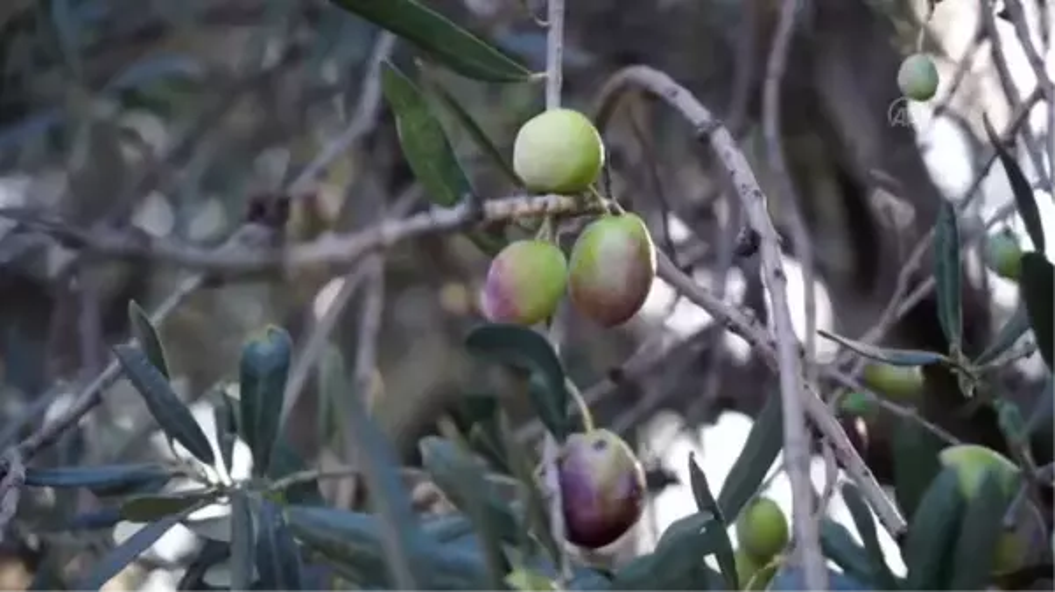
The width of the sunlit leaf near <262, 392> is 1 cm.
The width of the narrow green leaf near <431, 151> is 1 cm.
The width of the cluster of olives near <595, 252> is 3 cm.
In terms of distance to the camera, between the thin twig near <774, 290> and the narrow green leaf near <431, 151> the larger belongs to the narrow green leaf.
